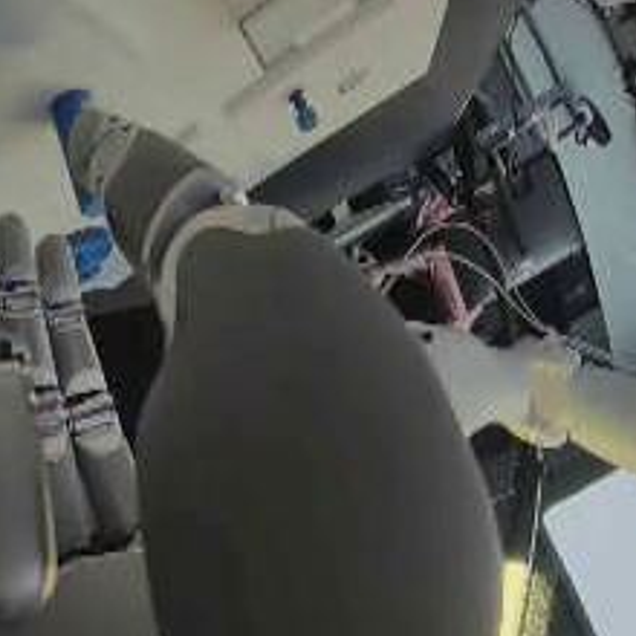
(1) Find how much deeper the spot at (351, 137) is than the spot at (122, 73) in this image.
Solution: Something like 27.6 centimetres.
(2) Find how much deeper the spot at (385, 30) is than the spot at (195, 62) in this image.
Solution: Something like 7.4 centimetres.
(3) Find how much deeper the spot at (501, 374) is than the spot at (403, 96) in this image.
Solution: Something like 11.2 centimetres.
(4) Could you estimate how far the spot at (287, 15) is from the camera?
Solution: 14.4 centimetres, roughly.
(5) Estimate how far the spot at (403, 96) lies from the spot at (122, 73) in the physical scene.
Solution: They're about 31.1 centimetres apart.
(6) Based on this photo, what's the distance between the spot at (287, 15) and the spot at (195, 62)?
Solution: That's roughly 4.9 centimetres.
